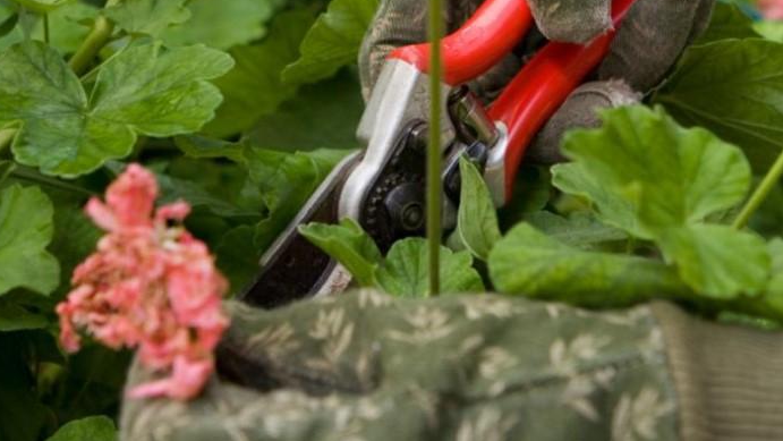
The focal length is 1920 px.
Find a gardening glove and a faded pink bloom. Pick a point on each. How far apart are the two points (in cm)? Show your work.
Gardening glove: at (556, 17), depth ≈ 62.7 cm
Faded pink bloom: at (149, 290), depth ≈ 50.7 cm
Offset in the image plane ≈ 13.9 cm
Depth offset = 62.7 − 50.7 = 12.0 cm
Total distance = √(offset in the image plane² + depth offset²) = √(13.9² + 12.0²) = 18.4 cm
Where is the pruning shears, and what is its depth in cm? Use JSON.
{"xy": [465, 134], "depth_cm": 64.3}
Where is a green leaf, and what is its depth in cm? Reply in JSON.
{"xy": [83, 112], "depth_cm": 63.1}
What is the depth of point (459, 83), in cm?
64.4
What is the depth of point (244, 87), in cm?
78.9
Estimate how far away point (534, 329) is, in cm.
50.8
